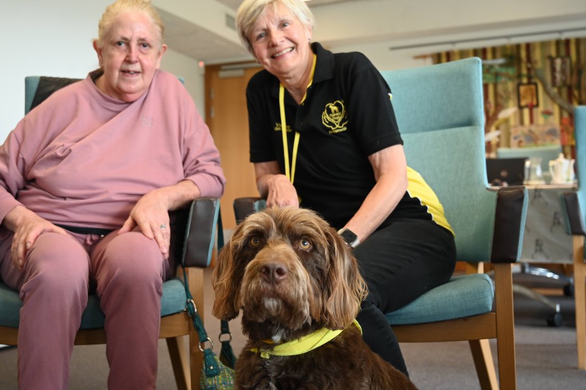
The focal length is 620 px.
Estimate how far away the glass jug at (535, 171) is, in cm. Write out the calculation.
Edges: (534, 157), (534, 185)
Real span ≈ 20.2 cm
Span in pixels = 185 - 157 = 28 px
Depth = focal length · real span / span in pixels = 620 · 20.2 / 28 = 447.3 cm
